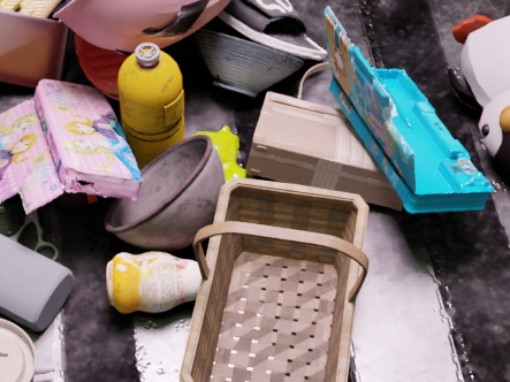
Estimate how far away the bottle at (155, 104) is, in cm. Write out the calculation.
Endpoints: (144, 42), (154, 158)
Physical size ~ 12.7 cm
Size in pixels = sqrt((154 - 144)**2 + (158 - 42)**2) = 116 px
Focal length ~ 1060 px
Distance = focal length * physical size / size in pixels = 1060 * 12.7 / 116 = 116.1 cm
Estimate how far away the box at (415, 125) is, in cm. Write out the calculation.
Endpoints: (327, 6), (474, 211)
Physical size ~ 26.4 cm
Size in pixels = sqrt((474 - 327)**2 + (211 - 6)**2) = 252 px
Distance = focal length * physical size / size in pixels = 1060 * 26.4 / 252 = 111.0 cm
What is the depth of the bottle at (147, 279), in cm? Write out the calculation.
Endpoints: (105, 283), (201, 281)
Physical size ~ 9.8 cm
Size in pixels = sqrt((201 - 105)**2 + (283 - 281)**2) = 96 px
Distance = focal length * physical size / size in pixels = 1060 * 9.8 / 96 = 108.2 cm
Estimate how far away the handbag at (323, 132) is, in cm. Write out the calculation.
Endpoints: (319, 62), (398, 210)
Physical size ~ 19.1 cm
Size in pixels = sqrt((398 - 319)**2 + (210 - 62)**2) = 168 px
Distance = focal length * physical size / size in pixels = 1060 * 19.1 / 168 = 120.5 cm
